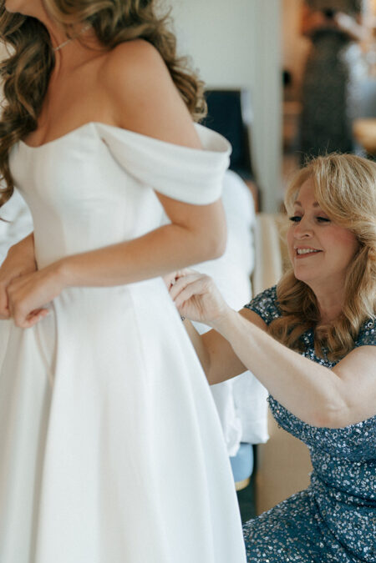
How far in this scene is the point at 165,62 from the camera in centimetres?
117

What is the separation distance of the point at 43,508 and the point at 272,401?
0.57 metres

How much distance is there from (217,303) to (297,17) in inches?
339

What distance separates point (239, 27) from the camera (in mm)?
5658

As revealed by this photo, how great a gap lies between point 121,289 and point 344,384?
1.27 feet

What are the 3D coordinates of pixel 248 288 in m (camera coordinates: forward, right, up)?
(2.29, 0.16, -0.02)

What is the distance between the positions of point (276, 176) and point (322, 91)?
40.3 inches

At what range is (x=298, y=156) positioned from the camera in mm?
8181

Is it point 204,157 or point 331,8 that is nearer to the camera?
point 204,157

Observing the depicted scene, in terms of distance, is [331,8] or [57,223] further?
[331,8]

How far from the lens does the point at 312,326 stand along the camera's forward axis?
162 cm

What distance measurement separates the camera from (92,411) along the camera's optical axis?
46.2 inches

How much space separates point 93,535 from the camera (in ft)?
3.90

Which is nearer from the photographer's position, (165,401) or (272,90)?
(165,401)

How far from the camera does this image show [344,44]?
6.43 m

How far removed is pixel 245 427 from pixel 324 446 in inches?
21.1

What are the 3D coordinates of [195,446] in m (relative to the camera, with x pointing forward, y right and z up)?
(1.21, 0.01, -0.23)

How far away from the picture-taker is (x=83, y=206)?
3.71 feet

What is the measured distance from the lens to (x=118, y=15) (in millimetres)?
1108

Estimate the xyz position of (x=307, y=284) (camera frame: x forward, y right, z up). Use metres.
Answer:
(1.63, 0.22, -0.01)

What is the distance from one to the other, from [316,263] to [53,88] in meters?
0.57
